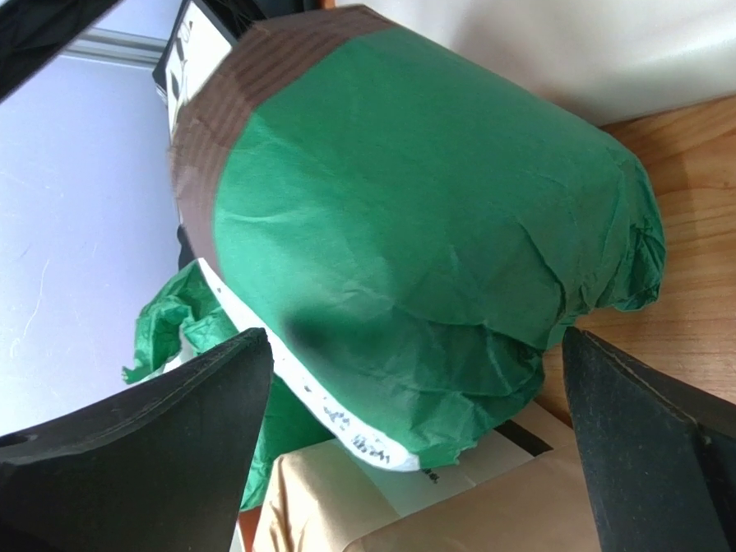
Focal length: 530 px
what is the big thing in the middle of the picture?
it's a bundle or packet wrapped in crinkled green paper with a brown band at one end.
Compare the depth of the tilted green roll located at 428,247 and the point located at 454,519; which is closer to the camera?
tilted green roll
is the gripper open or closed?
it's open
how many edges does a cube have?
a cube has 12 edges.
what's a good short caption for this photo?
crumpled paper-wrapped bundle near a gripper
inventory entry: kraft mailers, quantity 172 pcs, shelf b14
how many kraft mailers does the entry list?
the entry lists 172 pcs of kraft mailers.
